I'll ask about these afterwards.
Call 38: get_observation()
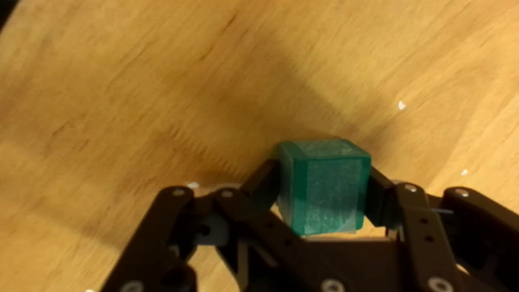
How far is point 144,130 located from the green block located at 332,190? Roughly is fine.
around 92 mm
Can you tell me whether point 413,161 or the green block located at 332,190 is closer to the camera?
the green block located at 332,190
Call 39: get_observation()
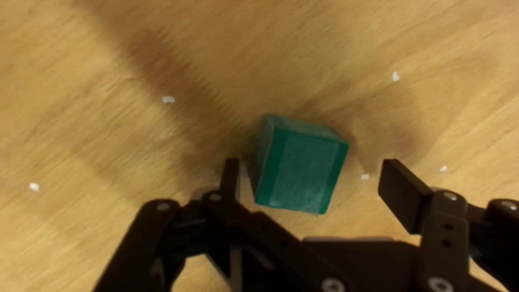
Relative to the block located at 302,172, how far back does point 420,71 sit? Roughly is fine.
around 23 mm
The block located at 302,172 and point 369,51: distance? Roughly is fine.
around 73 mm
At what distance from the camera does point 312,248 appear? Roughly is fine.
around 87 mm
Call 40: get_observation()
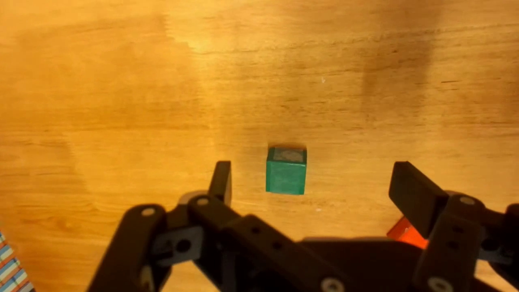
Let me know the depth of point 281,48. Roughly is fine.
around 229 mm
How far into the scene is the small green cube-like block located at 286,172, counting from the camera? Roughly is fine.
around 248 mm
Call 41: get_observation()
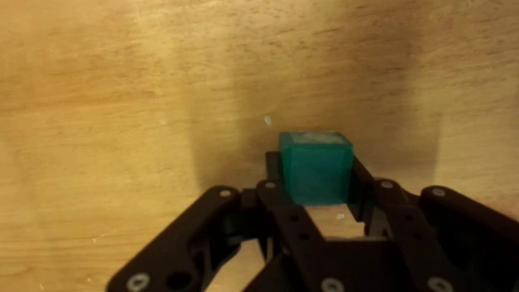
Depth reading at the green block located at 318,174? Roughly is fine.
around 144 mm
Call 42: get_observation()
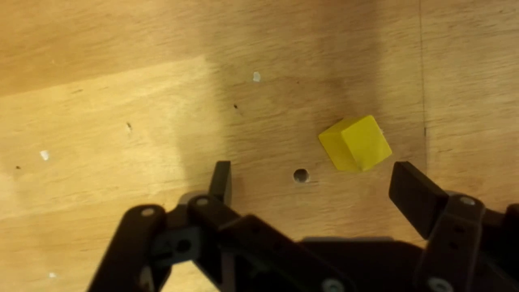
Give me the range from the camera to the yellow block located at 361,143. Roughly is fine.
around 166 mm
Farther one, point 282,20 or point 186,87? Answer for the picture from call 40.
point 186,87
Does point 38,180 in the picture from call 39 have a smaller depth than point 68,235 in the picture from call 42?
yes
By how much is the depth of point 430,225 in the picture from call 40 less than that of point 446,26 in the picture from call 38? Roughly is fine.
24 mm
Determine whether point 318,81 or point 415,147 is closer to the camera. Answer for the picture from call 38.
point 318,81
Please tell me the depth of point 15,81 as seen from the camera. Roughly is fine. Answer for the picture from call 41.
around 169 mm
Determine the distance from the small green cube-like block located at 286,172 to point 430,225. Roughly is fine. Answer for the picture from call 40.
around 131 mm
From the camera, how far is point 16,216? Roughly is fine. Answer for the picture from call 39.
around 158 mm
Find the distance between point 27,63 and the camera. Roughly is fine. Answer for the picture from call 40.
around 266 mm
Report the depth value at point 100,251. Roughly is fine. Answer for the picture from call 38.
around 155 mm
